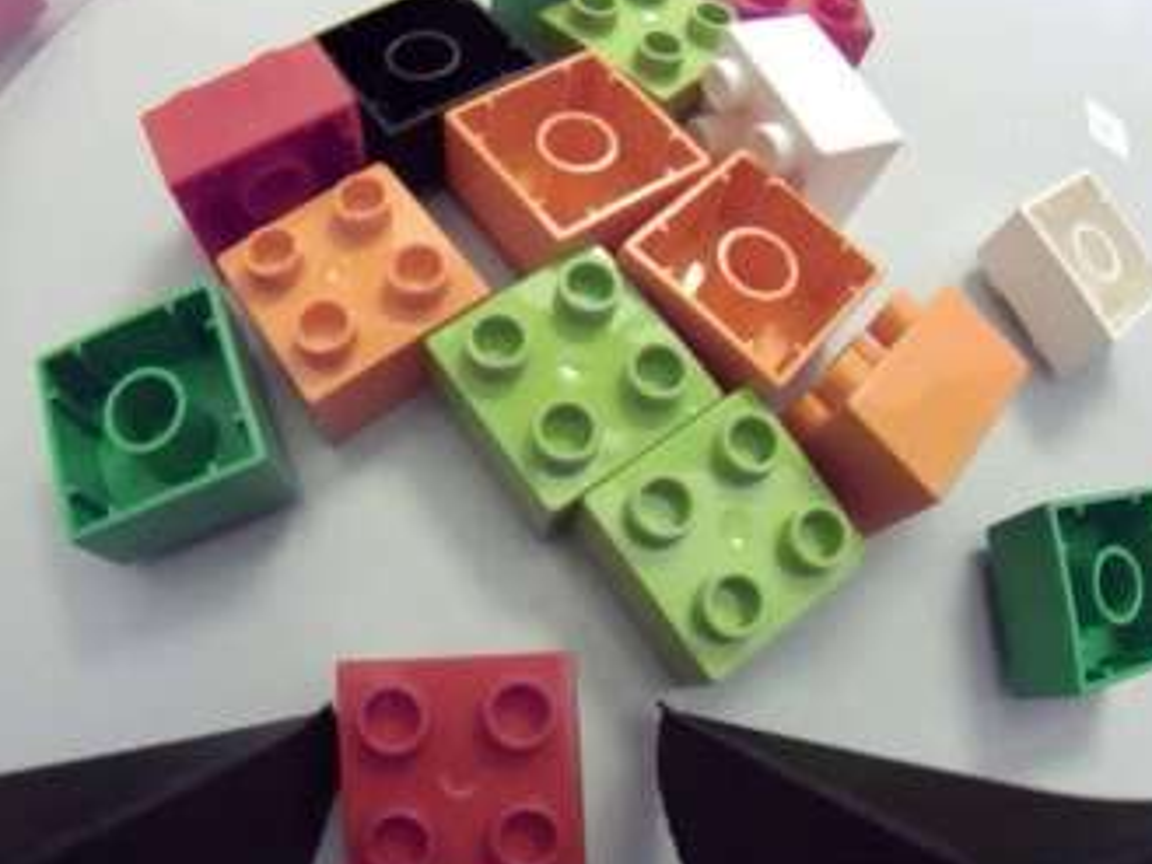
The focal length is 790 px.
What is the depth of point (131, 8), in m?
0.153
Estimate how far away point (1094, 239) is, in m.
0.120
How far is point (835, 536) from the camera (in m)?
0.105
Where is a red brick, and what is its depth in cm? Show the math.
Location: (456, 823)
Endpoints: (341, 779), (579, 767)
Apparent size = √((579 − 341)² + (779 − 767)²) = 238 px
Physical size ≈ 3.1 cm
Distance = focal length × physical size ÷ apparent size = 790 × 3.1 ÷ 238 = 10.3 cm
